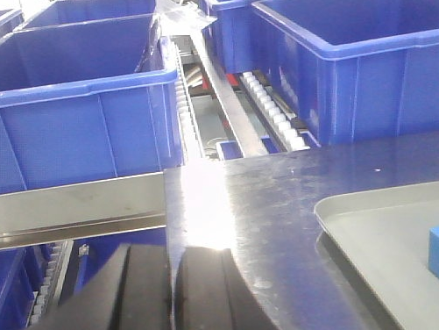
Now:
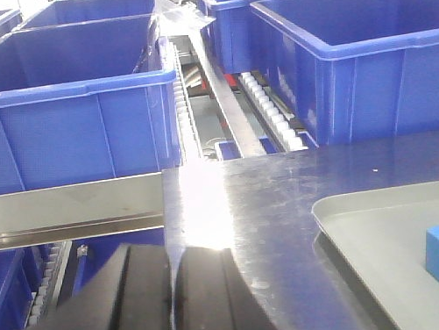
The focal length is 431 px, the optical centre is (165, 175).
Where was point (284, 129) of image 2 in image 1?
[286, 129]
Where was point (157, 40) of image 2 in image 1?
[158, 40]
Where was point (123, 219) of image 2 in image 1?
[125, 219]
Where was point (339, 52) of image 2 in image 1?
[341, 51]
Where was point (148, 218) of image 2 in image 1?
[150, 217]
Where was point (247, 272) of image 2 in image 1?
[249, 272]
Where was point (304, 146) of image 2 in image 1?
[306, 145]
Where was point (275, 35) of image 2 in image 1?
[277, 35]
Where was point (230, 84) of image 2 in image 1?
[232, 84]
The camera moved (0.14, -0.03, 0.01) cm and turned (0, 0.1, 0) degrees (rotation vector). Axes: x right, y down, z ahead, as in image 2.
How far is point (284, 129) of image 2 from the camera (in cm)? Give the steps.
Same point in image 1: (286, 129)
Lens distortion: small
Without the rotation = (286, 129) rotated by (0, -0.1, 0) degrees = (285, 129)
Shift in x = 285 - 284 = 1 px, too small to triangulate
Estimated depth ≈ 75.9 cm
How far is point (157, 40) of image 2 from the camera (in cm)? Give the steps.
Same point in image 1: (158, 40)
Lens distortion: small
Without the rotation = (158, 40) rotated by (0, -0.1, 0) degrees = (157, 40)
Shift in x = 157 - 157 = 0 px, too small to triangulate
Estimated depth ≈ 75.5 cm
